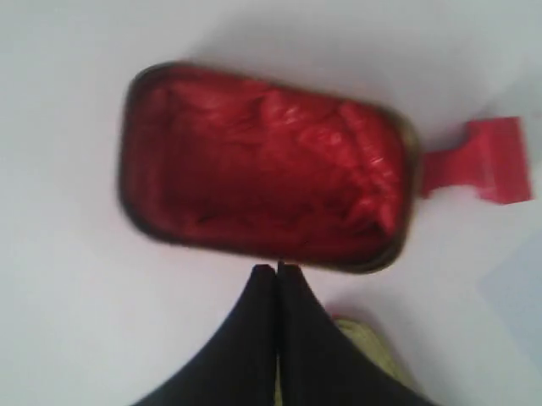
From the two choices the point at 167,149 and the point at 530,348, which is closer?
the point at 167,149

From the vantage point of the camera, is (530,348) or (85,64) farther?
(530,348)

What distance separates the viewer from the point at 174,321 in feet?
0.648

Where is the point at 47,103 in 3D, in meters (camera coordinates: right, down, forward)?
(-0.097, -0.035, 0.184)

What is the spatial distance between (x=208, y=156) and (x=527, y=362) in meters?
0.202

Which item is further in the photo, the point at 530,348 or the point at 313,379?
the point at 530,348

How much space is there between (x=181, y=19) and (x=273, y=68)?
46 mm

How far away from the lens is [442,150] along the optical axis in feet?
0.670

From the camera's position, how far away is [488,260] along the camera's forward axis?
219 mm

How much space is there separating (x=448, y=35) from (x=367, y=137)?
0.071 metres

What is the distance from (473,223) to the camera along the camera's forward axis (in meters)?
0.216

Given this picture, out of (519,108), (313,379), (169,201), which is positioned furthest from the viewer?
(519,108)

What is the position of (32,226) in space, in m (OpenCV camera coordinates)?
(-0.105, 0.019, 0.186)

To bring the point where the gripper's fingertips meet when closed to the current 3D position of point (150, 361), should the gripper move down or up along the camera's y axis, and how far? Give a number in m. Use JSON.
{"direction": "down", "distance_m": 0.051}

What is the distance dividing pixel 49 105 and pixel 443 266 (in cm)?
20.3

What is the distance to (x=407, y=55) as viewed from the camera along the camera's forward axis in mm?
201

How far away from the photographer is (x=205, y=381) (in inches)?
2.54

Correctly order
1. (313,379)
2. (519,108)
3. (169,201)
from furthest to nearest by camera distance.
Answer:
(519,108)
(169,201)
(313,379)

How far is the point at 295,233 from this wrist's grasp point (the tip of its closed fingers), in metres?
0.066

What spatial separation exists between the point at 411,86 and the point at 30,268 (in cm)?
19.5

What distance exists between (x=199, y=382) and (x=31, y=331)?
161 mm

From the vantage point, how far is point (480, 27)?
0.206 meters

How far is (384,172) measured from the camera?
185 millimetres

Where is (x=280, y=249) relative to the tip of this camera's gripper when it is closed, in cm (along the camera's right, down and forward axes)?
(0.3, -0.3, 6.2)

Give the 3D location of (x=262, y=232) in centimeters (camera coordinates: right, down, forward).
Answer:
(-0.3, 2.1, 18.1)

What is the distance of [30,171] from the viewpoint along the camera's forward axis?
184 mm

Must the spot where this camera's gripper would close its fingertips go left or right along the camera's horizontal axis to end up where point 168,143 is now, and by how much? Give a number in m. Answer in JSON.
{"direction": "left", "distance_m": 0.043}
